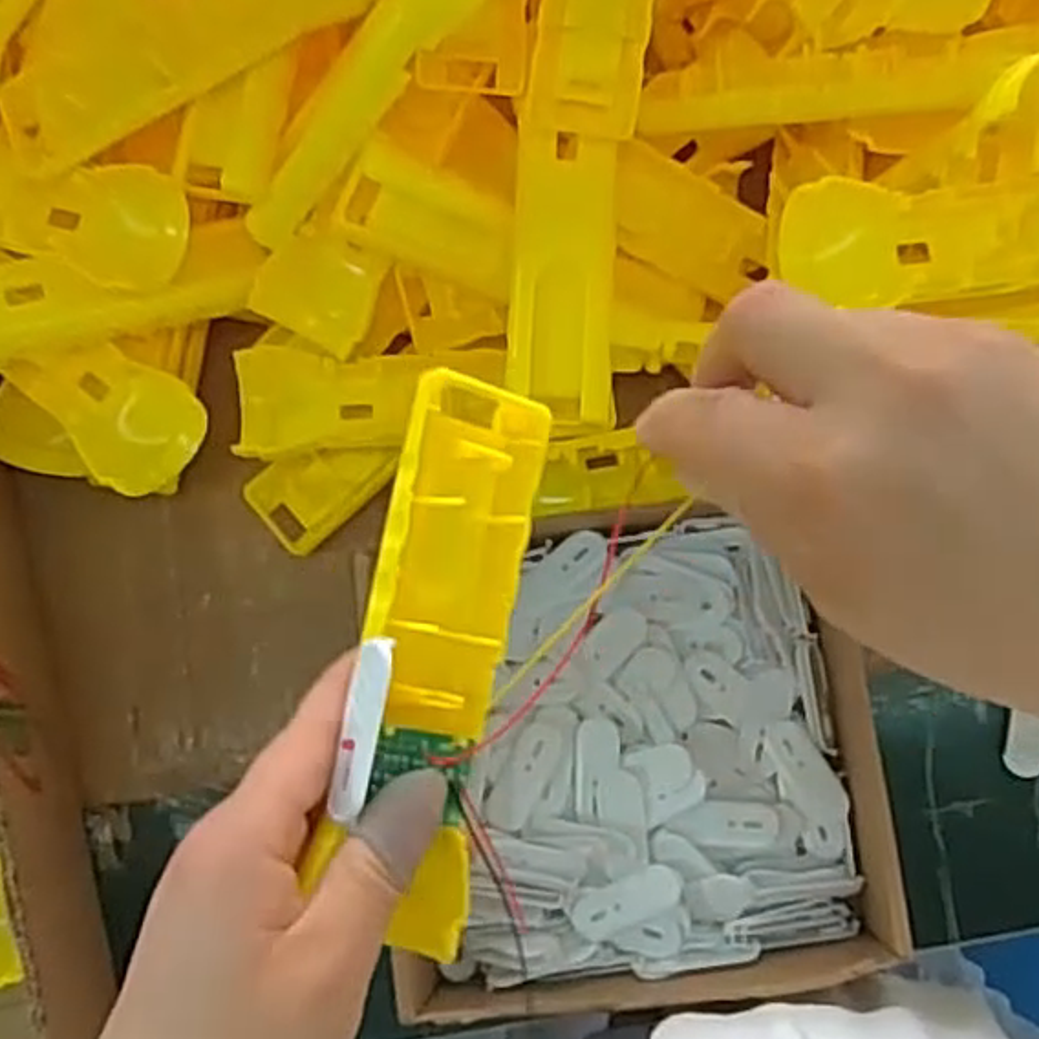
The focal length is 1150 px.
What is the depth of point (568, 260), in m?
0.443
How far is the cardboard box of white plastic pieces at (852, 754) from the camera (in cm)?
48.7
